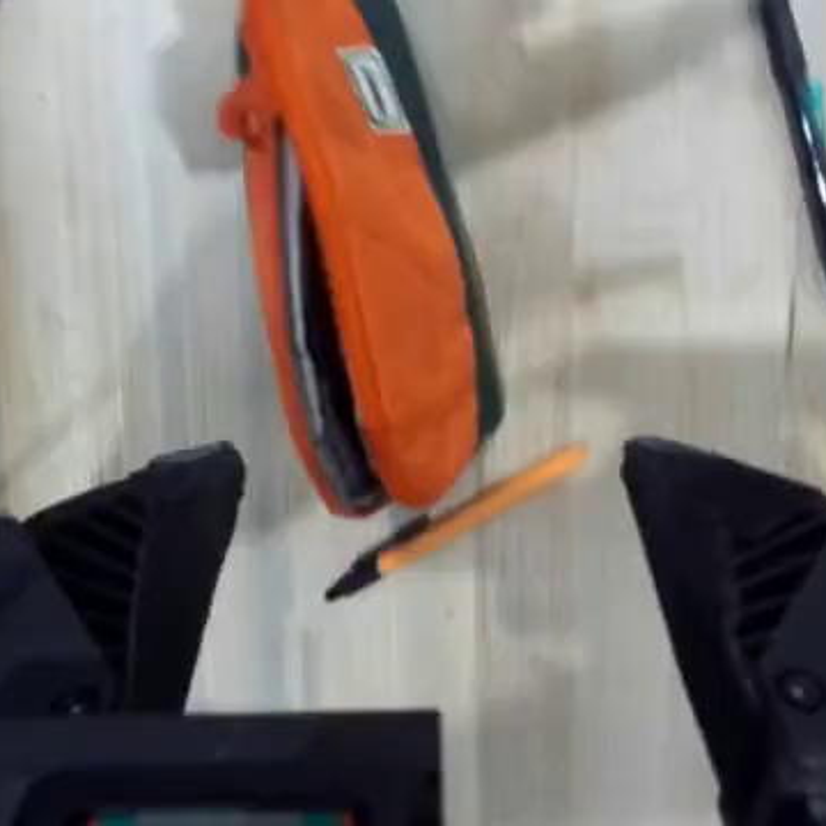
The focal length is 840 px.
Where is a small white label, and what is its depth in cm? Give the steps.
Pixel: (368, 76)
Edges: (356, 47), (393, 131)
Size in the image = sqrt((393 - 356)**2 + (131 - 47)**2) = 92 px
Physical size ~ 3.7 cm
Depth = focal length * physical size / size in the image = 840 * 3.7 / 92 = 33.8 cm
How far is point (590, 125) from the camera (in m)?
0.36
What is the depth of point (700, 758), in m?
0.38
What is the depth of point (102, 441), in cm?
43.8
